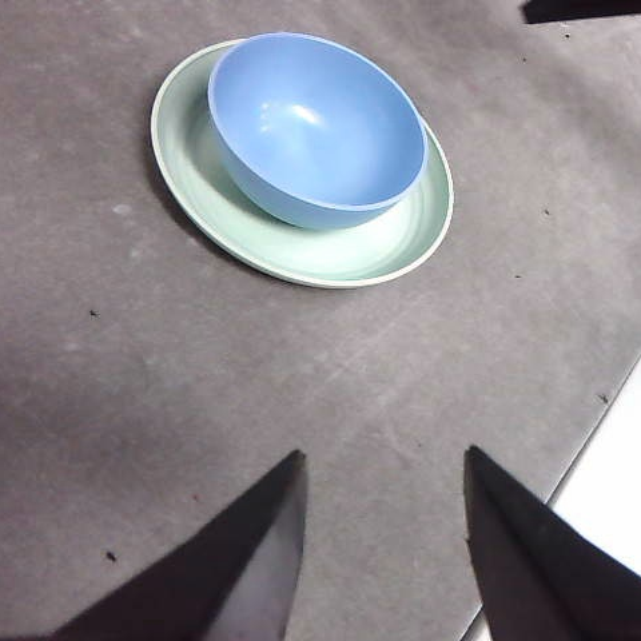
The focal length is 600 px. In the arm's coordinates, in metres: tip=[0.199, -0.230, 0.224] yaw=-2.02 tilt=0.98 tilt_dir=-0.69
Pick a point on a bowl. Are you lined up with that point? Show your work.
Bowl: pixel (314, 127)
Where the gripper would land if lowered straight down: (247, 613)
Gap right in the picture ≈ 0.004 m
Gap up in the picture ≈ 0.309 m
Picture right, in the arm's axes = (cos(yaw), sin(yaw)) = (cos(-2.02), sin(-2.02)) = (-0.434, -0.901)
Picture up, in the arm's axes = (-sin(yaw), cos(yaw)) = (0.901, -0.434)
Move = gap right × picture right + gap up × picture up = 0.004 × (-0.434, -0.901) + 0.309 × (0.901, -0.434) = (0.277, -0.138) m
Target = tip + move = (0.199, -0.230) + (0.277, -0.138) = (0.476, -0.368) m
Length of the move = √(0.277² + (-0.138)²) = 0.309 m
Lined up (within 0.02 m)? 0.309 ≥ 0.02, so no
